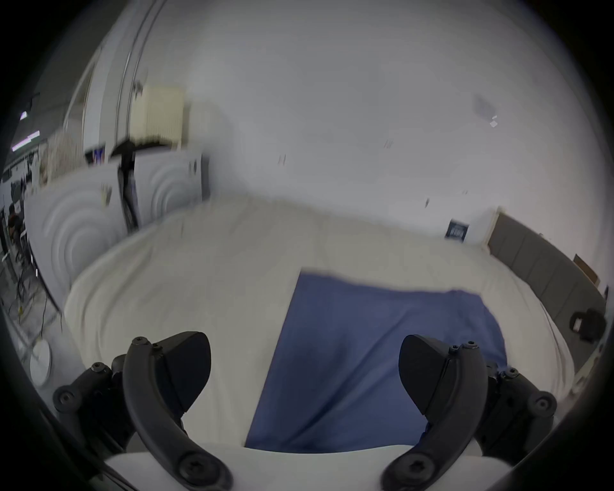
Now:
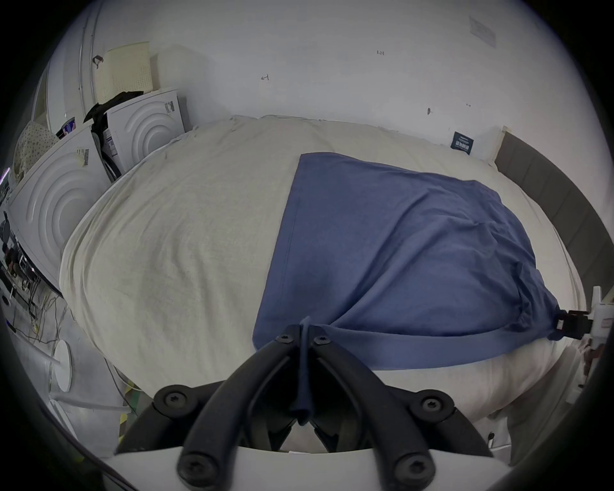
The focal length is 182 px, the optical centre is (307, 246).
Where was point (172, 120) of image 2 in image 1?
[192, 182]
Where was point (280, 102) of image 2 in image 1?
[292, 187]
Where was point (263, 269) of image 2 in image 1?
[259, 384]
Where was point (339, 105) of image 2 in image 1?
[345, 198]
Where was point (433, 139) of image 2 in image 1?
[429, 230]
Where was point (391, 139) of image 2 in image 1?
[387, 242]
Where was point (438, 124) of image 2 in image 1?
[435, 216]
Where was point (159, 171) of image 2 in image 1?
[175, 249]
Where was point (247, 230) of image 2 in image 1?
[249, 349]
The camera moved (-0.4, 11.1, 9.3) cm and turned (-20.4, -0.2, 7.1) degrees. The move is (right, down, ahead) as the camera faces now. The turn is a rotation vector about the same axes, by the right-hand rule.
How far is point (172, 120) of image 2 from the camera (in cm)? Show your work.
In image 1: (192, 182)
Lens distortion: too large to triangulate
Estimated depth ≈ 75.7 cm
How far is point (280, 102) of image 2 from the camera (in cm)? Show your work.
In image 1: (292, 187)
Lens distortion: too large to triangulate
Estimated depth ≈ 86.1 cm
